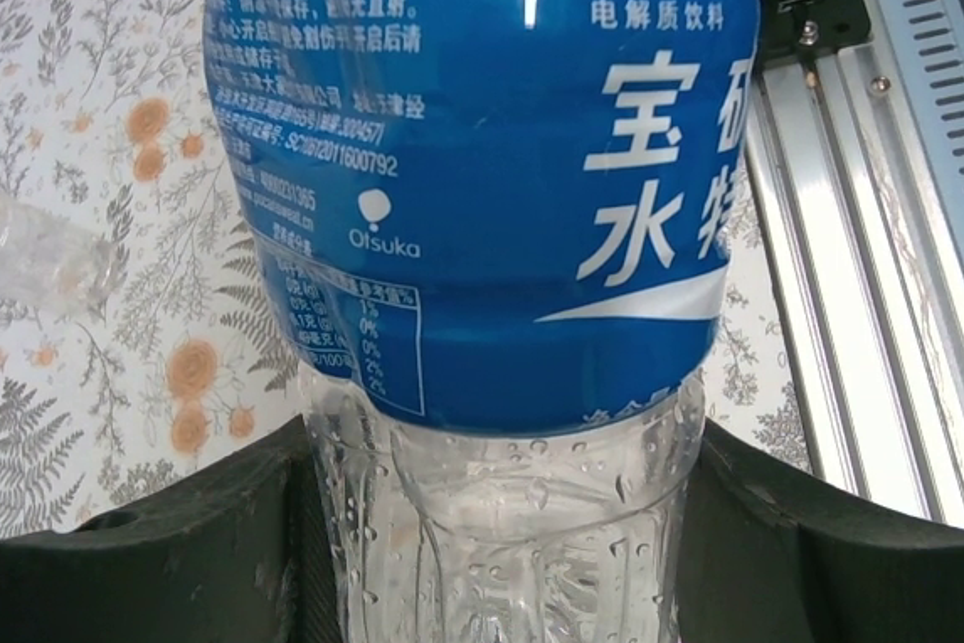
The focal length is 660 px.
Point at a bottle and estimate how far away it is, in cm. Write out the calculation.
Location: (36, 260)
Opposite edges: (15, 300), (53, 217)
Span in pixels = sqrt((53 - 15)**2 + (300 - 217)**2) = 91 px
Real span ~ 7.0 cm
Depth = focal length * real span / span in pixels = 660 * 7.0 / 91 = 50.8 cm
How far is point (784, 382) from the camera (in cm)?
34.5
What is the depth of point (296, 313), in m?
0.073
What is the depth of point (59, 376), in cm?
47.0
